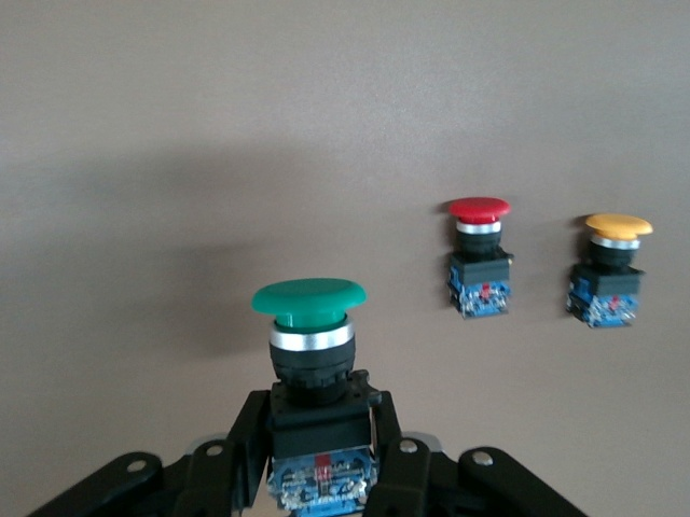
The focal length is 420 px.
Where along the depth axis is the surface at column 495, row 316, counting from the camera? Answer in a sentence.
The depth at the surface at column 495, row 316 is 31.6 cm.
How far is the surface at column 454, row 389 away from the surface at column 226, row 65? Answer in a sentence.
The direct distance between the surface at column 454, row 389 and the surface at column 226, row 65 works out to 28.2 cm.
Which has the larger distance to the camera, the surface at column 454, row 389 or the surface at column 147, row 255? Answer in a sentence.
Between the surface at column 147, row 255 and the surface at column 454, row 389, the one that lies farther from the camera is the surface at column 454, row 389.
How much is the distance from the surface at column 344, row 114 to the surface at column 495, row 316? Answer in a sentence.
The distance from the surface at column 344, row 114 to the surface at column 495, row 316 is 18.4 cm.
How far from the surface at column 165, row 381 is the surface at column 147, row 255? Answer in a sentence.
In the real scene, the surface at column 147, row 255 and the surface at column 165, row 381 are separated by 9.4 cm, point to point.
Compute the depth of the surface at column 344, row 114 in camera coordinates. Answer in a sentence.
The depth of the surface at column 344, row 114 is 26.6 cm.
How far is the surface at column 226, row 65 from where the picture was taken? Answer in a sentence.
The surface at column 226, row 65 lies at roughly 25.1 cm from the camera.
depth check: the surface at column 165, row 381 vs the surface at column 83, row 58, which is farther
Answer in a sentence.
Of the pair the surface at column 165, row 381 and the surface at column 83, row 58, the one farther out is the surface at column 165, row 381.
